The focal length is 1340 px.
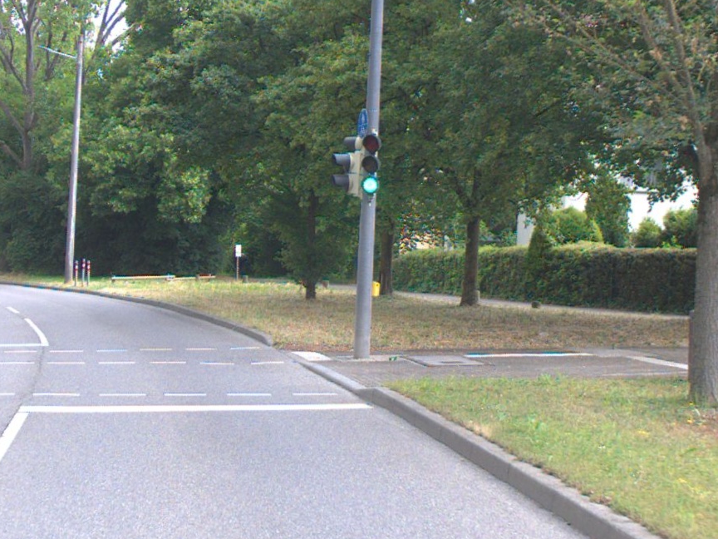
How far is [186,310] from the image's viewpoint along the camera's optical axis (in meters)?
31.0

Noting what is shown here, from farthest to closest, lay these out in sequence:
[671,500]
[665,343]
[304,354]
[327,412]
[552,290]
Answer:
1. [552,290]
2. [665,343]
3. [304,354]
4. [327,412]
5. [671,500]

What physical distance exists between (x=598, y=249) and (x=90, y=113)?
31.5 meters

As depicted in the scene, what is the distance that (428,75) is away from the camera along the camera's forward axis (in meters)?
24.6

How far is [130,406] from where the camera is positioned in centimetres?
1350

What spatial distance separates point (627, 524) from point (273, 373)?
1064cm

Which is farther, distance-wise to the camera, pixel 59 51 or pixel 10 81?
pixel 10 81

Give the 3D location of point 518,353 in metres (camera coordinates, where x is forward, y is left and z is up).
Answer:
(20.20, -2.37, -1.19)

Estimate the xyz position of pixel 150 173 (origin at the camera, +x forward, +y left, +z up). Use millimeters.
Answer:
(61861, 9664, 4237)

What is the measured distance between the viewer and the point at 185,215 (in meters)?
57.4

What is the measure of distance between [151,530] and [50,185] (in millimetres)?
62514

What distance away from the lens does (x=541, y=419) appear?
35.7 feet

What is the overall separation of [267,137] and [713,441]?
1976 centimetres

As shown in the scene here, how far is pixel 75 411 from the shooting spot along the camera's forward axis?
12.9 m

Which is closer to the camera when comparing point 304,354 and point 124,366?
point 124,366

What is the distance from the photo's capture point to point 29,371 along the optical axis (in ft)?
56.2

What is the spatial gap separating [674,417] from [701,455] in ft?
7.59

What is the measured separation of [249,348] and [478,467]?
1156cm

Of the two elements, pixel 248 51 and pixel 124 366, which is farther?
pixel 248 51

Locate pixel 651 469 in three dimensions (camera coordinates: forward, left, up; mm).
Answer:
(8581, -1839, -1199)

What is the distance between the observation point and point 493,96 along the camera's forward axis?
77.1 ft

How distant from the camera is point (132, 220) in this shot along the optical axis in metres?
61.9

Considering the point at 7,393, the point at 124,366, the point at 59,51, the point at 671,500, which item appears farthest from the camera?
the point at 59,51
